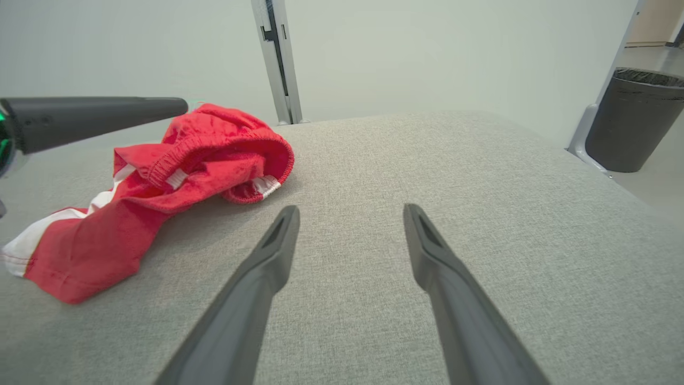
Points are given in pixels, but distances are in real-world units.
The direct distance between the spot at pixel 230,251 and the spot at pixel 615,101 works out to 117.5 cm.
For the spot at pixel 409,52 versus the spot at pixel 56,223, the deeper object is the spot at pixel 409,52.
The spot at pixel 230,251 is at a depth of 23.3 cm.
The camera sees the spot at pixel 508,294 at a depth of 19.5 cm.
